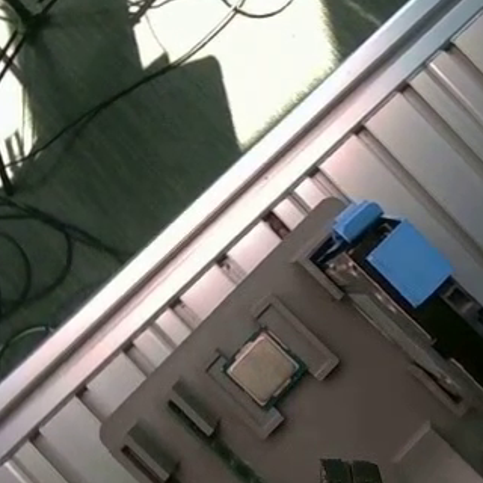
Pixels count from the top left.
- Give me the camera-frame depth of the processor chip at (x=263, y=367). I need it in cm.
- ~35.3 cm.
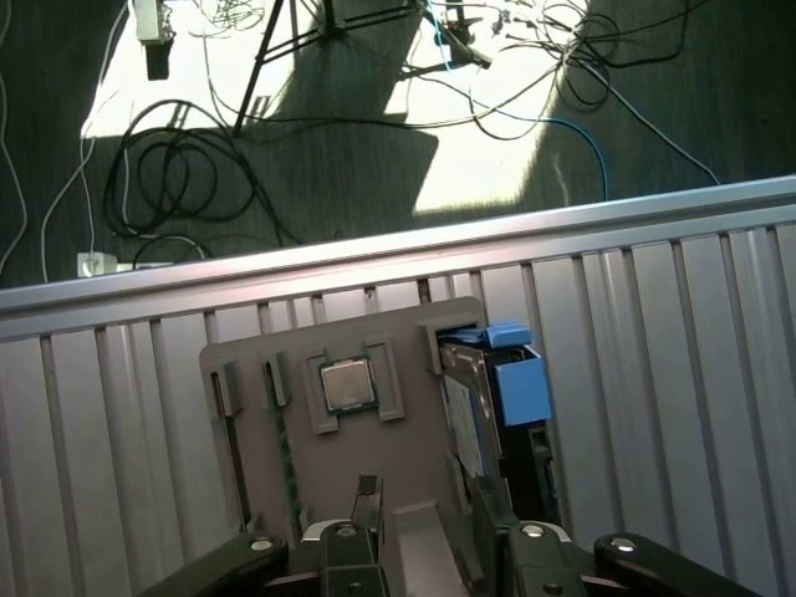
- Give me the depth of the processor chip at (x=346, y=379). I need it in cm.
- ~34.5 cm.
